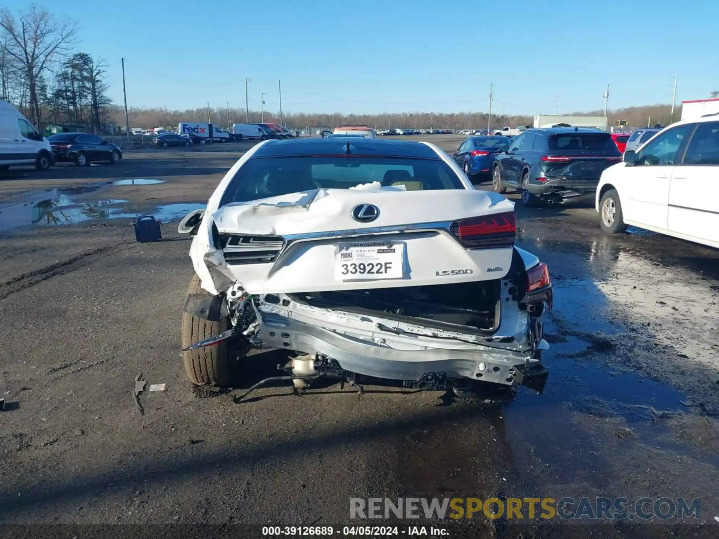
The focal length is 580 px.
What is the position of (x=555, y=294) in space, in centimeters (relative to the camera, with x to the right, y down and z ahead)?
(219, 27, 649)

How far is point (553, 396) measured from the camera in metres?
4.05

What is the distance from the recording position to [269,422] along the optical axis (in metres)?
3.66

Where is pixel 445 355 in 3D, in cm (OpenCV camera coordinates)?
(48, 48, 326)

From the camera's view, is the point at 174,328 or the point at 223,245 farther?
the point at 174,328

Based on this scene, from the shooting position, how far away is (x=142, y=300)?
243 inches

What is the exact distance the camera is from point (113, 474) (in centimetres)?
306

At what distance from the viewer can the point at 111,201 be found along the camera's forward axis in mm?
14898

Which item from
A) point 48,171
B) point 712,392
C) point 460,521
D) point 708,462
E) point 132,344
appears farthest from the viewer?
point 48,171

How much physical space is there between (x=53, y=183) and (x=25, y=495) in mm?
18906

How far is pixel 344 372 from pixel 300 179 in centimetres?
161

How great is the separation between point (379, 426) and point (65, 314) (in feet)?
11.9

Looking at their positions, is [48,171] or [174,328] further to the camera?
[48,171]

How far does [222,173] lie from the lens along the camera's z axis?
23.9m

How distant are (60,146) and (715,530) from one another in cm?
2921

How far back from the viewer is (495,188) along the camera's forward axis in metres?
17.3

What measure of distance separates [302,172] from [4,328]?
3163 mm

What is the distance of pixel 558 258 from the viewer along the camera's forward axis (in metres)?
8.42

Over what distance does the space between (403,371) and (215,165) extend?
90.2ft

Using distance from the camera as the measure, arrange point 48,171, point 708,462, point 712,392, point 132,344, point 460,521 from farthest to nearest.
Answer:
point 48,171 → point 132,344 → point 712,392 → point 708,462 → point 460,521

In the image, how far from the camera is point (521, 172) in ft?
45.8

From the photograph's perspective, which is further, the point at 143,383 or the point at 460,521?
the point at 143,383

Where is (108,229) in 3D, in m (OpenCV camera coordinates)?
(-4.58, -0.73, 10.62)
